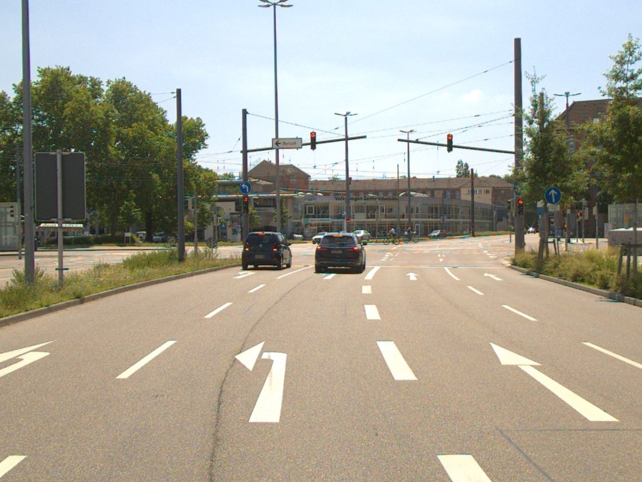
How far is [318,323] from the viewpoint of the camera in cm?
1388

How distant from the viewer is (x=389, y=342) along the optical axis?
11.5 m

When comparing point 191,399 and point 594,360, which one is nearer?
point 191,399

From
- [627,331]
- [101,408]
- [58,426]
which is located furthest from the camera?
[627,331]

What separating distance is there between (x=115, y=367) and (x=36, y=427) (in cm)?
290

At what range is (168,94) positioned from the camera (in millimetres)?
33801

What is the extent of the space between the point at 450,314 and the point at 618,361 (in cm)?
570

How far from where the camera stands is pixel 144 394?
7.79 metres

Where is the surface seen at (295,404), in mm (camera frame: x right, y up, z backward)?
(-219, -1352, -6944)

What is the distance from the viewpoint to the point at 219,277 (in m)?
26.8

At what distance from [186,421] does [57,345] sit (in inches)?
200

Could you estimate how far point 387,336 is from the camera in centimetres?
1216

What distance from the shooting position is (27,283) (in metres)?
17.7

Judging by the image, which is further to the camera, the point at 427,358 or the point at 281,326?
the point at 281,326

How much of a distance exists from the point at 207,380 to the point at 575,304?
11.4 m

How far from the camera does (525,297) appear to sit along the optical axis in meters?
19.2

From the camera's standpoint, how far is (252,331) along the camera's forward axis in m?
12.7

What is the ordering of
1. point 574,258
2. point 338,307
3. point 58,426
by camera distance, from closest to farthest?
point 58,426, point 338,307, point 574,258

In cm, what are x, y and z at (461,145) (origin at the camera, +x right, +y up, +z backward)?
(711, 462, -4021)

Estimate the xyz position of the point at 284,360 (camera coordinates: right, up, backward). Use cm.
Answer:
(-44, -140, -988)

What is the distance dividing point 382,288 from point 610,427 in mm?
15856

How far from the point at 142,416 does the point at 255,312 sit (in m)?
8.73

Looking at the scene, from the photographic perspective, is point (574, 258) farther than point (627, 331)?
Yes
